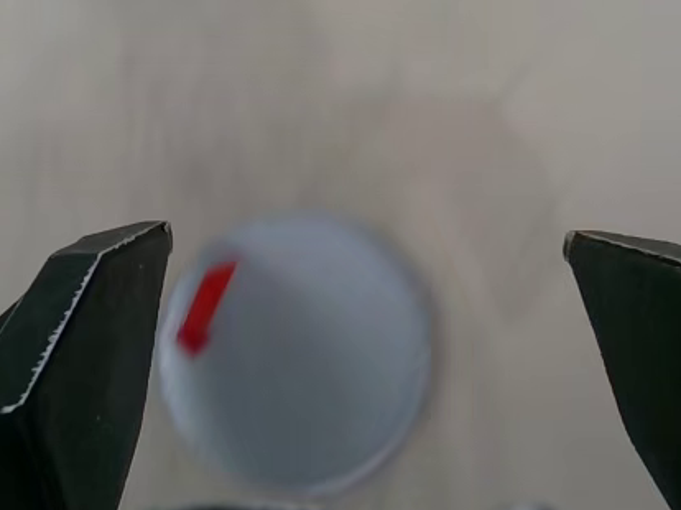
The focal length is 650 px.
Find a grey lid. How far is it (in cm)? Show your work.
Location: (295, 356)
Edge pixels: (252, 480), (343, 221)
Size in pixels = √((343 - 252)² + (480 - 221)²) = 275 px
Actual size ≈ 5.2 cm
Depth = focal length × actual size / size in pixels = 650 × 5.2 / 275 = 12.3 cm
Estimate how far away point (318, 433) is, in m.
0.117
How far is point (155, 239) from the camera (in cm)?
9.3
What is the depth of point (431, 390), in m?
0.119
